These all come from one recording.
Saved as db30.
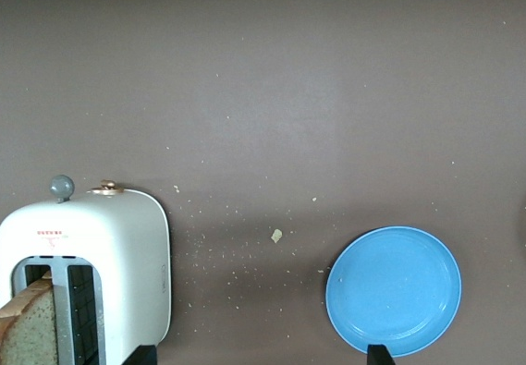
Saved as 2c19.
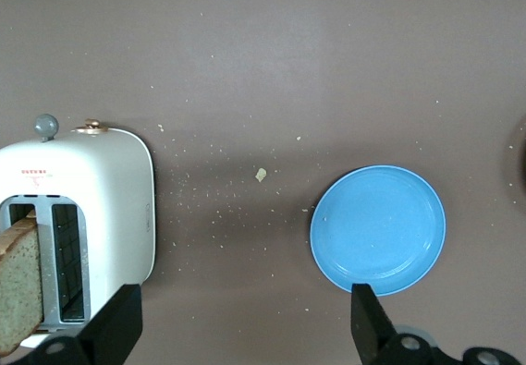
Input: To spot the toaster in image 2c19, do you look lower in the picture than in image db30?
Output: No.
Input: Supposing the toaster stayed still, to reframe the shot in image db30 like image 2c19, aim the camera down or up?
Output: Down.
